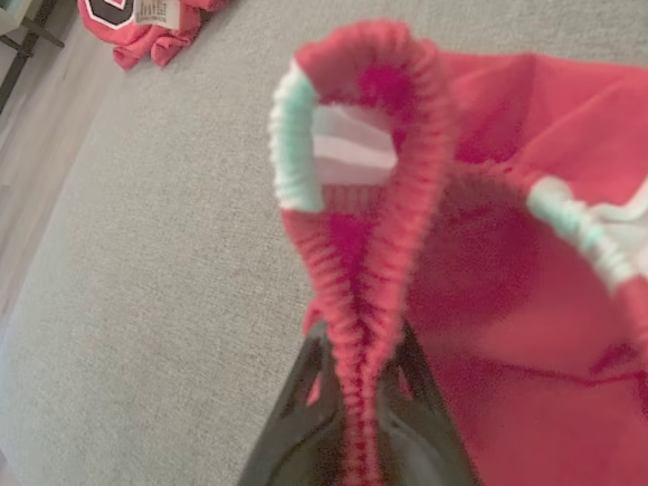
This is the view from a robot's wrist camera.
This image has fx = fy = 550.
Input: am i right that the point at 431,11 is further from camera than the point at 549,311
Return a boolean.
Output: True
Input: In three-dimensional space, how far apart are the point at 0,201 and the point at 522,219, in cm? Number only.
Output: 202.3
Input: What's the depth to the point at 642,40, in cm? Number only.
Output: 16.9
